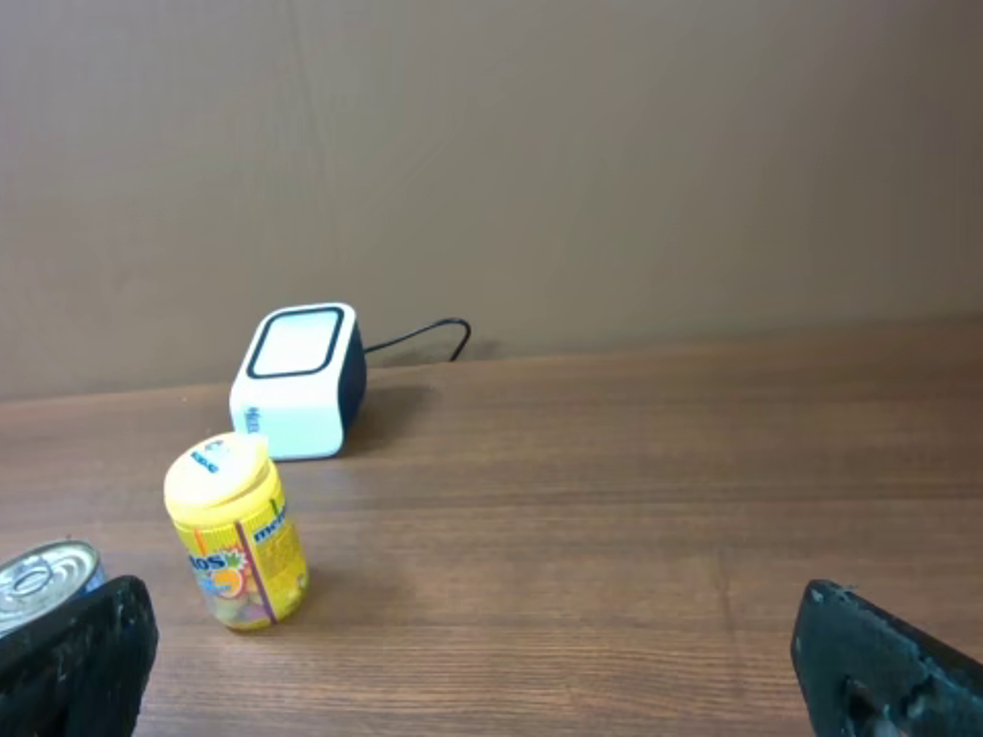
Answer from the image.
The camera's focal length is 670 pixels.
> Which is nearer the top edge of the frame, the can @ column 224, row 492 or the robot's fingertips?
The can @ column 224, row 492
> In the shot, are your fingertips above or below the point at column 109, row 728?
Above
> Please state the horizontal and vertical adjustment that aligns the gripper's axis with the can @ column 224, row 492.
Left: 125 millimetres, down: 121 millimetres
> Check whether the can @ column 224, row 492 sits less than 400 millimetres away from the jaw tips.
Yes
